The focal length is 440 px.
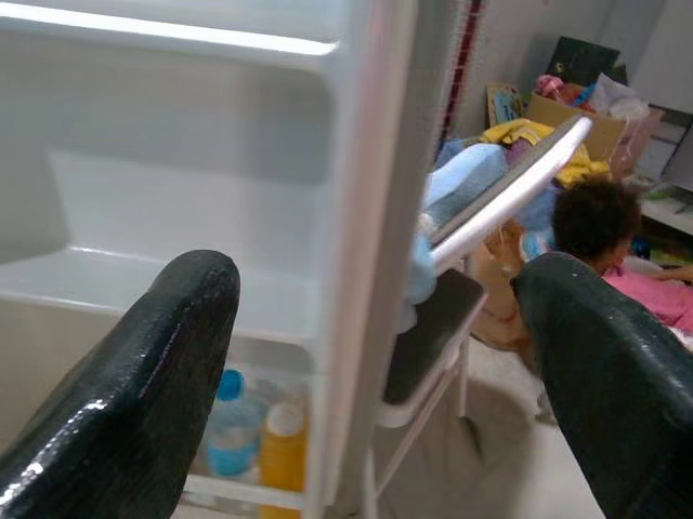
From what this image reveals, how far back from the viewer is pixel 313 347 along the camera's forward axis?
1.107 feet

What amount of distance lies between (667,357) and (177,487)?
8.0cm

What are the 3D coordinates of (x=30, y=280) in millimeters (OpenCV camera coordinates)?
(-258, 20, 350)

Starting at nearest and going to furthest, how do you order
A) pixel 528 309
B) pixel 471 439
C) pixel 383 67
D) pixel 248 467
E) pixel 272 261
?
pixel 528 309 → pixel 383 67 → pixel 272 261 → pixel 248 467 → pixel 471 439

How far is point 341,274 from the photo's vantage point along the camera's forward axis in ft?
0.895

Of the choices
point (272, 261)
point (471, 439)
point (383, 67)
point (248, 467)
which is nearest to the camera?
point (383, 67)

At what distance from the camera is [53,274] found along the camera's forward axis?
0.358m

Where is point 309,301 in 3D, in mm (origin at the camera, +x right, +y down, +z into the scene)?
(-30, 37, 355)

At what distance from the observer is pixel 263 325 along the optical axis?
0.337 metres

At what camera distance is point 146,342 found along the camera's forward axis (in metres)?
0.062

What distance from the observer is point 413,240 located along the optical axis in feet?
0.911

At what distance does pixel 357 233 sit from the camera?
25.2 centimetres

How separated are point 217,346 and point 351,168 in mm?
162

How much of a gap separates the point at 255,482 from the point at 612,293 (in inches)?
19.16

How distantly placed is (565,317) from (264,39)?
211 mm

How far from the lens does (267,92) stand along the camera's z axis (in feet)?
0.912

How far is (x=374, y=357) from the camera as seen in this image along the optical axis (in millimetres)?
324

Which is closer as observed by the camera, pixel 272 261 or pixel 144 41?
pixel 144 41

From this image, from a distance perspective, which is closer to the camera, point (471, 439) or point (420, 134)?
point (420, 134)

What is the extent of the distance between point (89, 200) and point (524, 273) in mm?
360

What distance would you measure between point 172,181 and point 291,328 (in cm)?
14.6

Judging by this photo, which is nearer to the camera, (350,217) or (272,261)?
(350,217)

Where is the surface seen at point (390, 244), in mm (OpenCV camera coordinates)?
(27, -7, 263)
